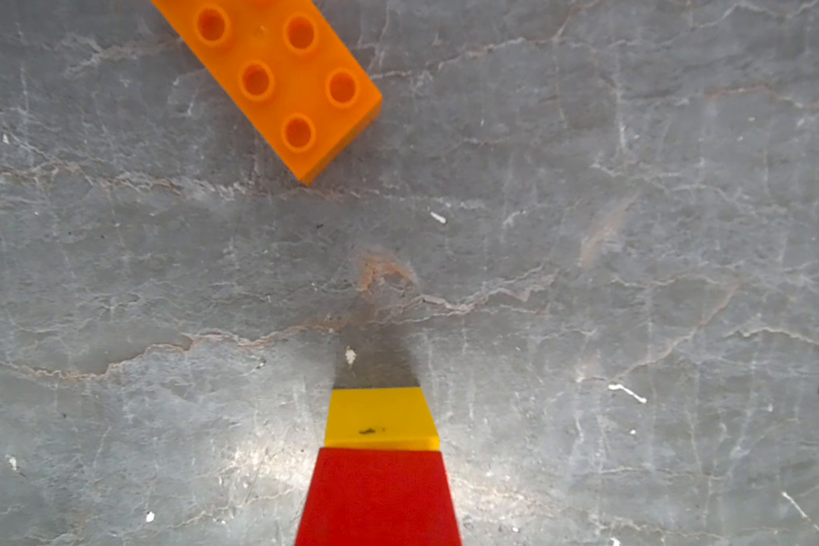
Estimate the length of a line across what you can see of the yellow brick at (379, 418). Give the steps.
Actual span ≈ 3.1 cm
Endpoints: (328, 418), (432, 418)
Span in pixels = 432 - 328 = 104 px
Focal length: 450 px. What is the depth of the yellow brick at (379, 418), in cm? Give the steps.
Distance = focal length · actual span / span in pixels = 450 · 3.1 / 104 = 13.4 cm
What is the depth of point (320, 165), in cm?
13.2
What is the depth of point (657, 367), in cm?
16.1
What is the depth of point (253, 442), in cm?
15.9
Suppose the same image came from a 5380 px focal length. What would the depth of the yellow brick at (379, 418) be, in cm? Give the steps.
Distance = focal length · actual span / span in pixels = 5380 · 3.1 / 104 = 160.4 cm
